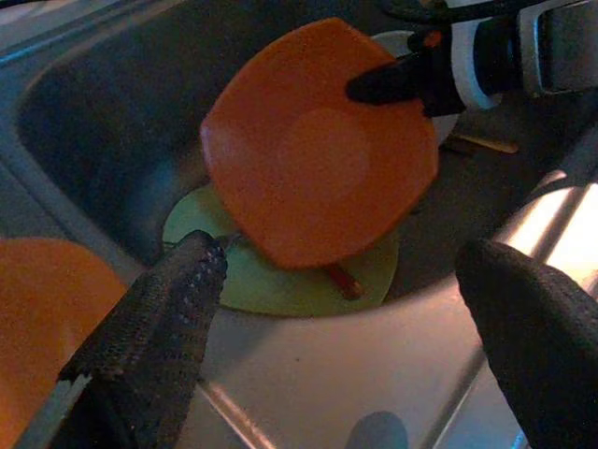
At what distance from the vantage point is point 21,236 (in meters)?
0.19

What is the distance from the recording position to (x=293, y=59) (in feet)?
1.07

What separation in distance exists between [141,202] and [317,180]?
0.635ft

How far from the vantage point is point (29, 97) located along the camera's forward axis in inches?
11.39

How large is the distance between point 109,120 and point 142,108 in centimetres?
3.8

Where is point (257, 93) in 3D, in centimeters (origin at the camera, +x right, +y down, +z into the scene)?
(-3.9, -12.1, 33.2)

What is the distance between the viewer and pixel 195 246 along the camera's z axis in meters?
0.09

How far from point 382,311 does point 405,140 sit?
7.28 inches

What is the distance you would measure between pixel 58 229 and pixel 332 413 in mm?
165

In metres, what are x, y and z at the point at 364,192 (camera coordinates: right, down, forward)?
(0.052, -0.031, 0.311)

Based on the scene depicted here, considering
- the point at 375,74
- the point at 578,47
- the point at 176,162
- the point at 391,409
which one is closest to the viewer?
the point at 391,409

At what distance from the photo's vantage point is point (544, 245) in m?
0.15

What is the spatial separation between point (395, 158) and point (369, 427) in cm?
22.2

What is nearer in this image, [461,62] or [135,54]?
[461,62]

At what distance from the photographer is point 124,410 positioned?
6.0 cm

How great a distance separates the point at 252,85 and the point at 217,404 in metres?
0.27

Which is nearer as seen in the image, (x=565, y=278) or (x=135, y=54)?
(x=565, y=278)

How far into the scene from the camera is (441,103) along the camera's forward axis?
10.07 inches

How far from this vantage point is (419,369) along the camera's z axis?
0.430ft

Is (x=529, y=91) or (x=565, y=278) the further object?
(x=529, y=91)

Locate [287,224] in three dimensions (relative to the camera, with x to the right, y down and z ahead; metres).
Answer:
(-0.012, -0.005, 0.325)

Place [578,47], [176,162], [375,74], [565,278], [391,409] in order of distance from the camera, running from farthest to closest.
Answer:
[176,162] > [375,74] > [578,47] > [391,409] > [565,278]

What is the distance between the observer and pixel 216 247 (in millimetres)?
98
